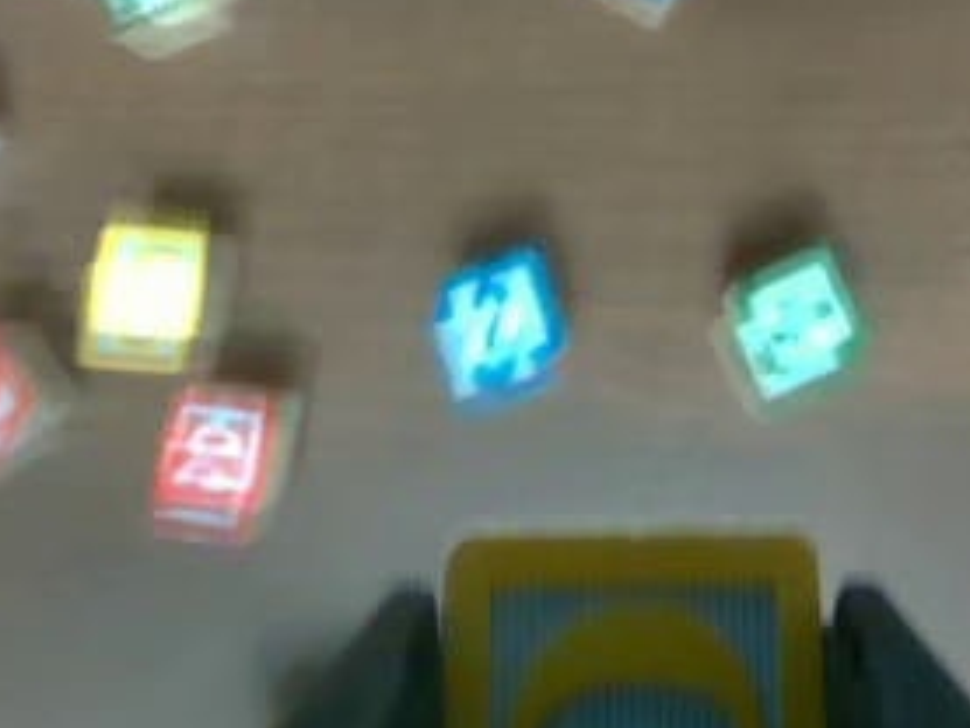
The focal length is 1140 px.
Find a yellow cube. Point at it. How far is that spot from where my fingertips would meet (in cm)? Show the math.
Where the fingertips would meet: at (599, 653), depth ≈ 9.5 cm
Yellow cube: at (148, 313), depth ≈ 31.6 cm
Forward = object depth − fingertip depth = 31.6 − 9.5 = 22.1 cm
Right of the fingertips ≈ -12.8 cm
Down from the fingertips ≈ -1.6 cm
Total distance = √(forward² + right² + down²) = √(22.1² + (-12.8)² + (-1.6)²) = 25.6 cm
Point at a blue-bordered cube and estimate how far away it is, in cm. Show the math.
Location: (499, 323)
Edges: (438, 350), (560, 309)
Apparent size = √((560 − 438)² + (350 − 309)²) = 129 px
Actual size ≈ 3.6 cm
Distance from the camera = focal length × actual size ÷ apparent size = 1140 × 3.6 ÷ 129 = 31.8 cm
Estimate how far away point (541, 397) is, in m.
0.344
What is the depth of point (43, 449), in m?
0.345
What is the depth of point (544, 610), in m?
0.088
